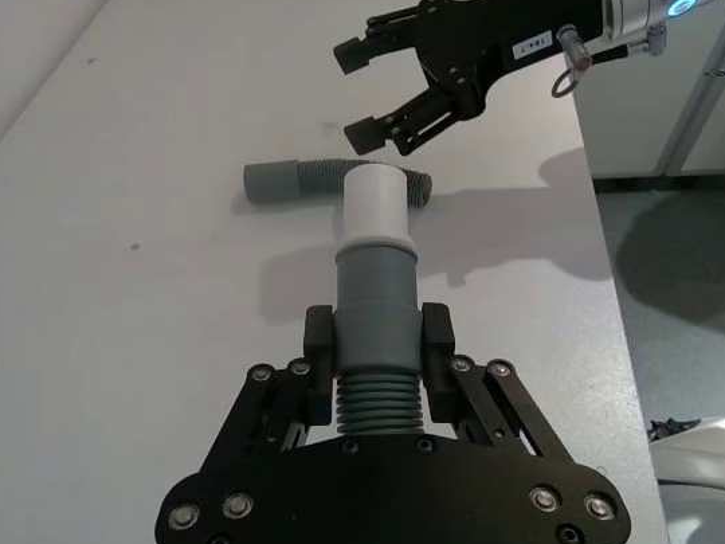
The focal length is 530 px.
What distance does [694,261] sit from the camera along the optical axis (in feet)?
4.334

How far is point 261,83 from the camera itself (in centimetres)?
46.3

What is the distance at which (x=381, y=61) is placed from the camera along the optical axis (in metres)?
0.482

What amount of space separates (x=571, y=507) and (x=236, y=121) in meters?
0.393

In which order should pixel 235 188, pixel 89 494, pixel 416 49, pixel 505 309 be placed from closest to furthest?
pixel 89 494 → pixel 416 49 → pixel 505 309 → pixel 235 188

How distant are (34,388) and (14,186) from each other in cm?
17.3

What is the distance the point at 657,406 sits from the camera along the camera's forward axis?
1078mm

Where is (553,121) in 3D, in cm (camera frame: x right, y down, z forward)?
(15.6, -12.3, 43.0)

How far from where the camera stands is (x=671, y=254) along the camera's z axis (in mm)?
1333

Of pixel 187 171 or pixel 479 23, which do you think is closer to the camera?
pixel 479 23

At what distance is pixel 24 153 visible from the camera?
0.391 m

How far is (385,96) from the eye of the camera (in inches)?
17.73

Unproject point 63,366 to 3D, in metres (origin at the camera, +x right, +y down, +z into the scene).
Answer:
(-0.161, 0.051, 0.282)

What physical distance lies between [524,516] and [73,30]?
22.84 inches

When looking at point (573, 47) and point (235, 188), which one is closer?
point (573, 47)

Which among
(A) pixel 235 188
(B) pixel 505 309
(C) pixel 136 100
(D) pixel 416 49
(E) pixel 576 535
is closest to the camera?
(E) pixel 576 535

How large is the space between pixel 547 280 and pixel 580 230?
0.170 ft

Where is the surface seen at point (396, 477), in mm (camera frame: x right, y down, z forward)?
(7, 44, 115)

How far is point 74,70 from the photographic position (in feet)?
1.528

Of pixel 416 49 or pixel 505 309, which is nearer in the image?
pixel 416 49

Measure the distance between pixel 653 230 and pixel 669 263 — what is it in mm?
115

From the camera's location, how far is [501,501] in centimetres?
10.9

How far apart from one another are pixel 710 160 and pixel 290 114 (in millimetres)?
1317
